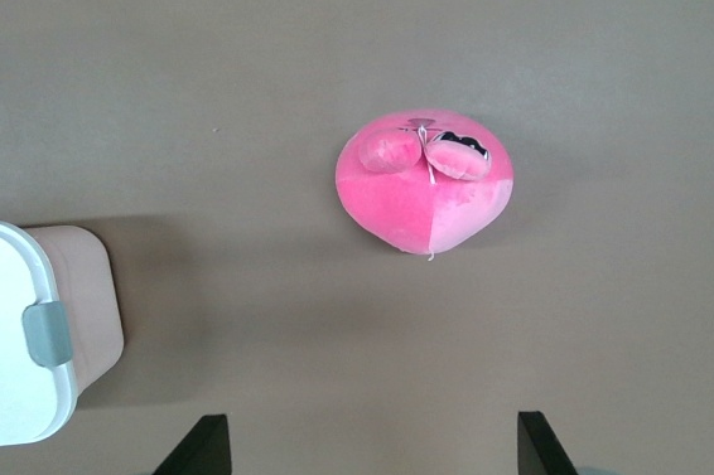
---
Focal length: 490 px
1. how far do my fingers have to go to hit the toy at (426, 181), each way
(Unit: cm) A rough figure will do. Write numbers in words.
Right by three centimetres, up by eight centimetres and forward by twenty-eight centimetres.
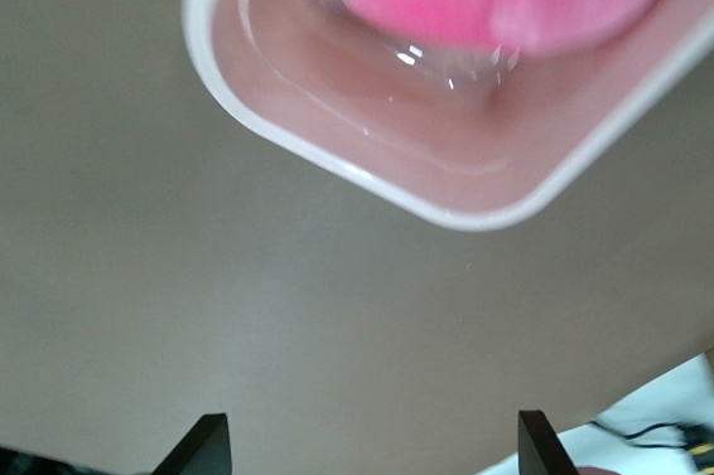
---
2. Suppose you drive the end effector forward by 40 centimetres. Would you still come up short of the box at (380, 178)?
No.
